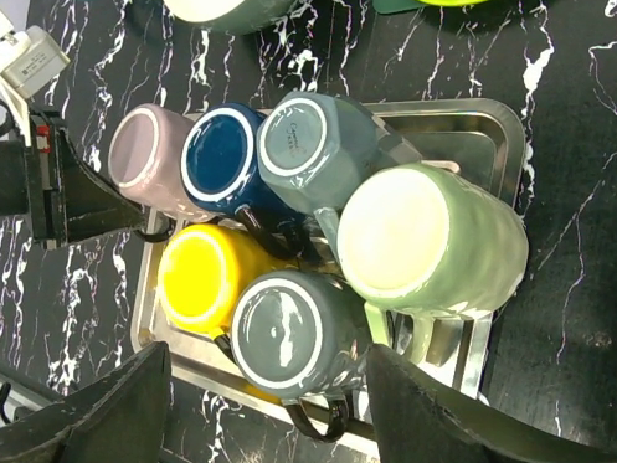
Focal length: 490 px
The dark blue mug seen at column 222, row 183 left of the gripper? Yes
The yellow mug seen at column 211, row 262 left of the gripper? Yes
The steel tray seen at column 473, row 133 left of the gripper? No
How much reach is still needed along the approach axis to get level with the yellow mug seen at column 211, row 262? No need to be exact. 16 centimeters
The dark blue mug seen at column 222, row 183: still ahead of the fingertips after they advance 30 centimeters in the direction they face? No
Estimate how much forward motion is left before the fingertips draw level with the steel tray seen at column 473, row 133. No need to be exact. 22 centimeters
